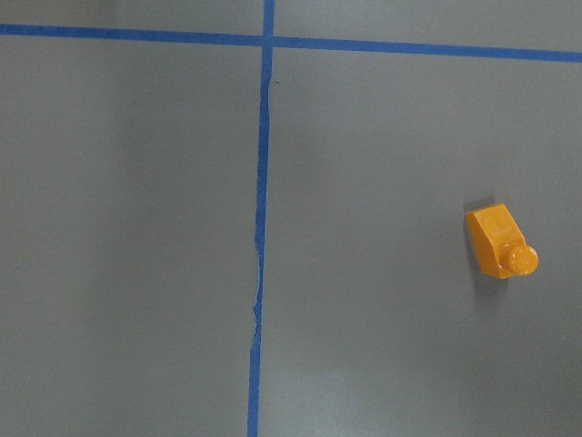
* **point (44, 275) to point (140, 14) straight line (cm):** 26
* **range to point (556, 116) (cm):** 42
* **point (140, 14) camera depth (cm):** 39
* **point (44, 275) camera depth (cm):** 39
* **dist point (155, 121) to point (538, 393) (cm):** 46
* **point (355, 297) depth (cm):** 41
* **measured distance point (556, 116) to point (192, 354) (cm):** 43
